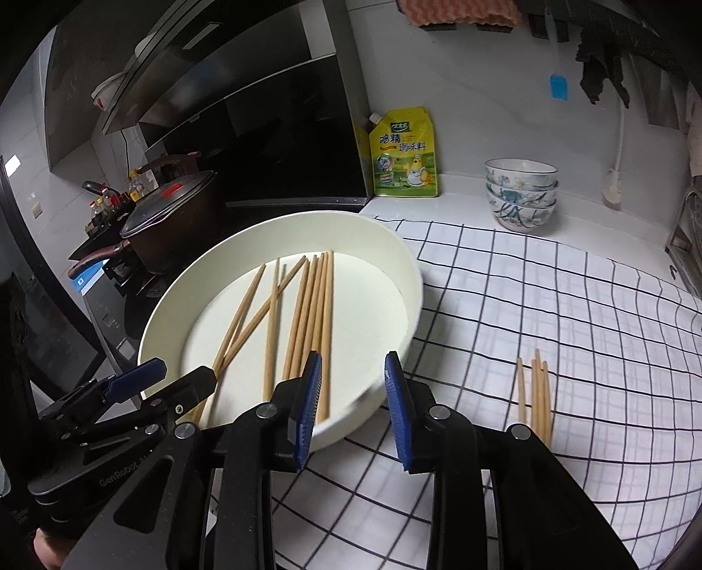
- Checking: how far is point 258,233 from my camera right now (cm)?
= 34.1
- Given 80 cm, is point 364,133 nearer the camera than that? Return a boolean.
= true
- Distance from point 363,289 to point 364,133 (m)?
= 0.329
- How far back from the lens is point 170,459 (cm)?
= 5.3
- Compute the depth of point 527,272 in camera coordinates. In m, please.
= 0.288
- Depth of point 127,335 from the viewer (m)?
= 0.371
